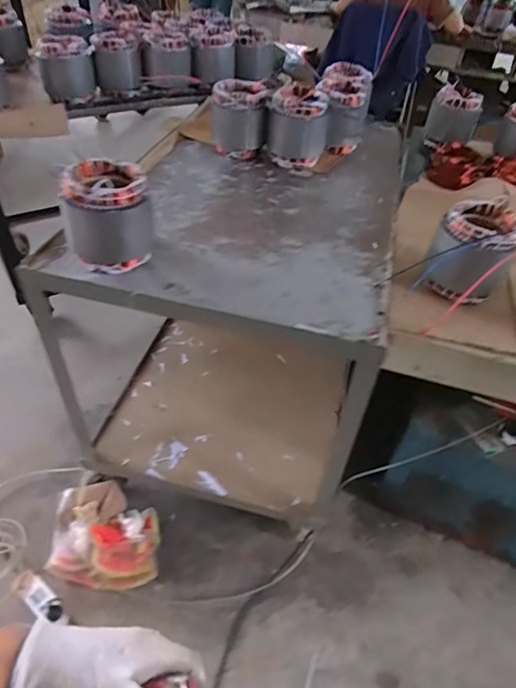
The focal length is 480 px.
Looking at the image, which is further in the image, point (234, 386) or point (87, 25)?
point (87, 25)

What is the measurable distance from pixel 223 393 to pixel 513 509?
35.87 inches

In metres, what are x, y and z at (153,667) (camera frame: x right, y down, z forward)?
(-0.075, 0.234, 0.345)

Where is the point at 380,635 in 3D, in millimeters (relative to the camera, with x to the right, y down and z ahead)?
(325, 773, 1265)

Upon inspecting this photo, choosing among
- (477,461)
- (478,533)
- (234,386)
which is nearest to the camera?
(477,461)

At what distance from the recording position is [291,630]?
125.6 cm

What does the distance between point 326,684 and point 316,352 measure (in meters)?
0.922

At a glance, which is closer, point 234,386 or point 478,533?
point 478,533

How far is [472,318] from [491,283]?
10.3cm

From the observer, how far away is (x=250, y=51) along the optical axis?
6.002 feet

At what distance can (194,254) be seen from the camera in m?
0.987

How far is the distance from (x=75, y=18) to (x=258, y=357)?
1.512 meters

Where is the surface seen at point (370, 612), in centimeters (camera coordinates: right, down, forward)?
(30.7, 73.4, 130.3)

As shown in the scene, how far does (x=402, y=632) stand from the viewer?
1.276 metres

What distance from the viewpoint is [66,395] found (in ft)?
3.945

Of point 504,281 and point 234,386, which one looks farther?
point 234,386

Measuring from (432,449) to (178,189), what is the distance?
0.943 m

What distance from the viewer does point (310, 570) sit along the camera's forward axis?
136.7 cm

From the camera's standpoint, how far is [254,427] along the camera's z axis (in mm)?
1519

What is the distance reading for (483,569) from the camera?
1.423m

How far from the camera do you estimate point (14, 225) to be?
2.304 meters

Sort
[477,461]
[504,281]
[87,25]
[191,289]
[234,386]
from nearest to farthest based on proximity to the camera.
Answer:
[191,289]
[504,281]
[477,461]
[234,386]
[87,25]

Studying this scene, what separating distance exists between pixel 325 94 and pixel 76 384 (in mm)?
1266
